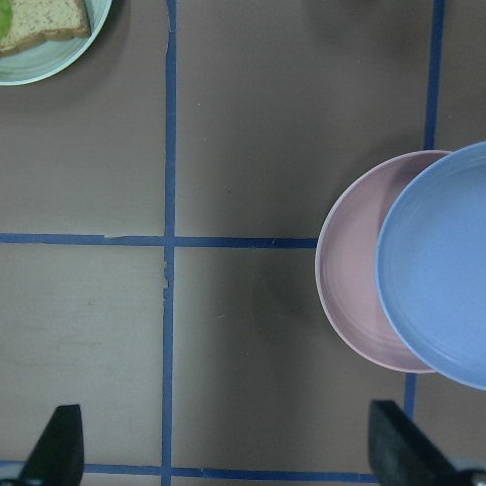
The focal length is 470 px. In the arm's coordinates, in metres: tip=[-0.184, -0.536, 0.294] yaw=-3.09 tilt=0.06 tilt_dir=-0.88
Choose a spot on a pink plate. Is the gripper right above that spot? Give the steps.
Pink plate: pixel (346, 248)
Spot straight below the gripper: (213, 284)
Offset right in the picture: about 0.128 m
Offset up in the picture: about 0.033 m
Picture right, in the arm's axes = (cos(yaw), sin(yaw)) = (cos(-3.09), sin(-3.09)) = (-0.999, -0.052)
Picture up, in the arm's axes = (-sin(yaw), cos(yaw)) = (0.052, -0.999)
Move = offset right * picture right + offset up * picture up = 0.128 * (-0.999, -0.052) + 0.033 * (0.052, -0.999) = (-0.126, -0.040) m
Target = tip + move = (-0.184, -0.536) + (-0.126, -0.040) = (-0.310, -0.576) m
Length of the move = sqrt((-0.126)^2 + (-0.040)^2) = 0.132 m
Lined up (within 0.02 m)? 0.132 >= 0.02, so no
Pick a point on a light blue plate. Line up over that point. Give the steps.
Light blue plate: pixel (442, 237)
Spot straight below the gripper: (213, 284)
Offset right in the picture: about 0.214 m
Offset up in the picture: about 0.042 m
Picture right, in the arm's axes = (cos(yaw), sin(yaw)) = (cos(-3.09), sin(-3.09)) = (-0.999, -0.052)
Picture up, in the arm's axes = (-sin(yaw), cos(yaw)) = (0.052, -0.999)
Move = offset right * picture right + offset up * picture up = 0.214 * (-0.999, -0.052) + 0.042 * (0.052, -0.999) = (-0.212, -0.053) m
Target = tip + move = (-0.184, -0.536) + (-0.212, -0.053) = (-0.396, -0.589) m
Length of the move = sqrt((-0.212)^2 + (-0.053)^2) = 0.219 m
Lined up already (within 0.02 m)? 0.219 >= 0.02, so no
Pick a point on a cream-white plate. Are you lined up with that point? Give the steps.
Cream-white plate: pixel (43, 61)
Spot straight below the gripper: (213, 284)
Offset right in the picture: about -0.154 m
Offset up in the picture: about 0.215 m
Picture right, in the arm's axes = (cos(yaw), sin(yaw)) = (cos(-3.09), sin(-3.09)) = (-0.999, -0.052)
Picture up, in the arm's axes = (-sin(yaw), cos(yaw)) = (0.052, -0.999)
Move = offset right * picture right + offset up * picture up = -0.154 * (-0.999, -0.052) + 0.215 * (0.052, -0.999) = (0.165, -0.207) m
Target = tip + move = (-0.184, -0.536) + (0.165, -0.207) = (-0.019, -0.743) m
Length of the move = sqrt(0.165^2 + (-0.207)^2) = 0.265 m
Lined up (within 0.02 m)? 0.265 >= 0.02, so no
